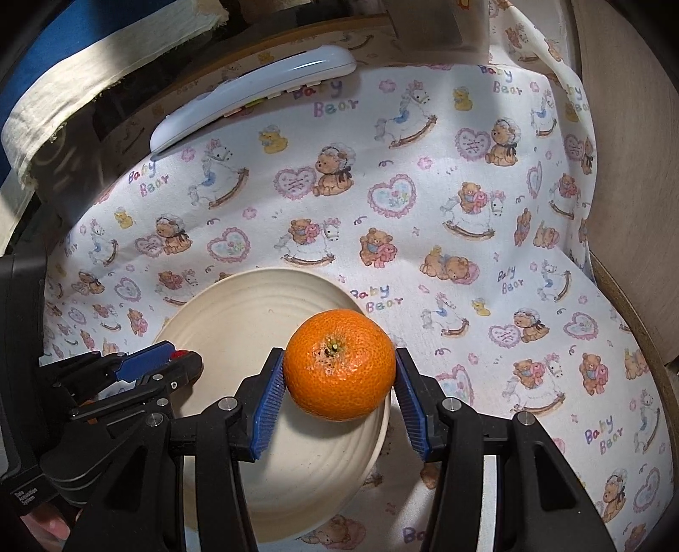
Prompt: need width of the dimpled orange mandarin
Report lengths in cm. Answer in JSON.
Response: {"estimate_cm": 4.8}

Prompt: Distance, the dimpled orange mandarin near (340,359) to the round cream plate near (314,464)? Report lengths in cm. Answer in JSON.
Response: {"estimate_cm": 7.5}

Prompt: What is the distance between the camera and the dimpled orange mandarin? Report lengths in cm. Answer in JSON.
Response: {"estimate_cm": 10.0}

